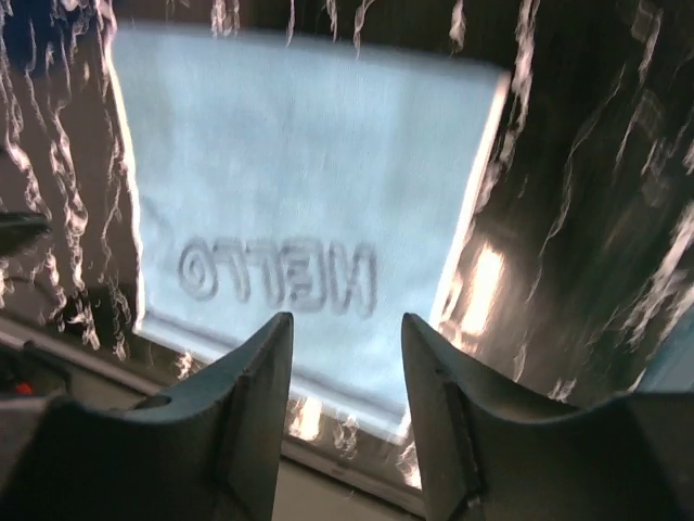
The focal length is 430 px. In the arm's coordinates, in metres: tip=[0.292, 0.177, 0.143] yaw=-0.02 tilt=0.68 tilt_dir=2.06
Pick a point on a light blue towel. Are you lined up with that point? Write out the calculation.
Light blue towel: pixel (305, 168)
Where the gripper would land if it went straight down: (425, 238)
Offset right in the image: about -0.082 m
Offset up in the image: about 0.042 m
Image right, in the arm's axes = (cos(yaw), sin(yaw)) = (cos(-0.02), sin(-0.02)) = (1.000, -0.020)
Image up, in the arm's axes = (-sin(yaw), cos(yaw)) = (0.020, 1.000)
Move = offset right * image right + offset up * image up = -0.082 * (1.000, -0.020) + 0.042 * (0.020, 1.000) = (-0.081, 0.044) m
Goal = tip + move = (0.292, 0.177) + (-0.081, 0.044) = (0.211, 0.221) m
Length of the move = sqrt((-0.081)^2 + 0.044^2) = 0.092 m
Lined up (within 0.02 m)? 0.092 >= 0.02, so no
